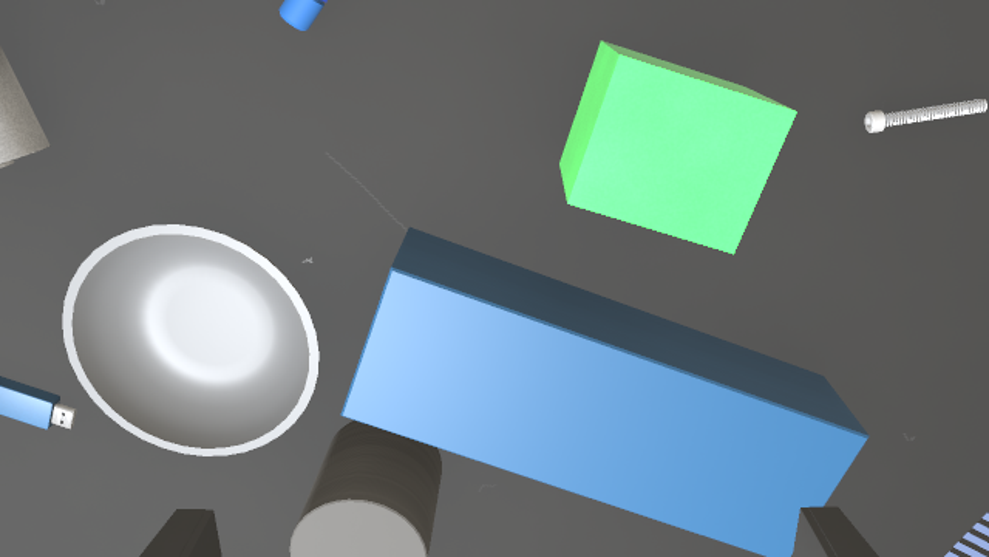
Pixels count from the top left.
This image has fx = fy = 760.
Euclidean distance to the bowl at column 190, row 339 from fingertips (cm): 17.2
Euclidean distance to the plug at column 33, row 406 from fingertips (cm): 21.9
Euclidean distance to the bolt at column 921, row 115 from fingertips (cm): 18.1
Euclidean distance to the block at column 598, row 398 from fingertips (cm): 10.3
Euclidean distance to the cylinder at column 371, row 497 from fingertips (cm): 11.5
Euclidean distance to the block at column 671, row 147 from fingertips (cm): 10.6
